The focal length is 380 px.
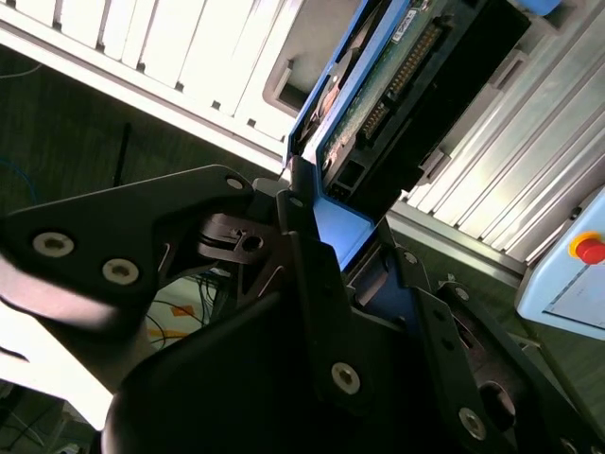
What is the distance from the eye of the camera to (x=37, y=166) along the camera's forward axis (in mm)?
1318

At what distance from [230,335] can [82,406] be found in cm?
3.0

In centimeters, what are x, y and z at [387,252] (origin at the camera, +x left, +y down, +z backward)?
(-2.9, 0.9, -12.9)

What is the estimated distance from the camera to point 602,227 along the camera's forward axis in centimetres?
41.2

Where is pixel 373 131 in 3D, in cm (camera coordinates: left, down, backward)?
(-2.4, -3.0, -12.2)

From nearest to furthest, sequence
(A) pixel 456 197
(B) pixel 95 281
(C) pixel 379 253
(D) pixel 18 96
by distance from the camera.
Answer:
(B) pixel 95 281 < (C) pixel 379 253 < (A) pixel 456 197 < (D) pixel 18 96

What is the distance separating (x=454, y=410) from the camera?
2.76 inches

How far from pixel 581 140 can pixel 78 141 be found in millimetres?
1378

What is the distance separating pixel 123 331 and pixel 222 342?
0.02 metres

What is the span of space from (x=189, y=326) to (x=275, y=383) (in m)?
1.57

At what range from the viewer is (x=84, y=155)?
1.29 metres

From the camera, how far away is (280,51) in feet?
1.17

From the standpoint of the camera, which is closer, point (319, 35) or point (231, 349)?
point (231, 349)

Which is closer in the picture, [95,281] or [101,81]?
[95,281]

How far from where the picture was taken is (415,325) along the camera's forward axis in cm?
9.2

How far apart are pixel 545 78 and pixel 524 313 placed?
0.944 feet

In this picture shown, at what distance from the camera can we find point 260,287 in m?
0.10

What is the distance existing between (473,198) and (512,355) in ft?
1.23

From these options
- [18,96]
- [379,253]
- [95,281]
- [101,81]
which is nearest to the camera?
[95,281]

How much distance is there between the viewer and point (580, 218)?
41.2 cm

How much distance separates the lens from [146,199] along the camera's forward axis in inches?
3.41

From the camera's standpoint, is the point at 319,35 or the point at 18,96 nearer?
the point at 319,35

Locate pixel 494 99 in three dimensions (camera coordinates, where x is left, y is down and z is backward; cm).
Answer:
(-19.8, -12.8, -37.9)
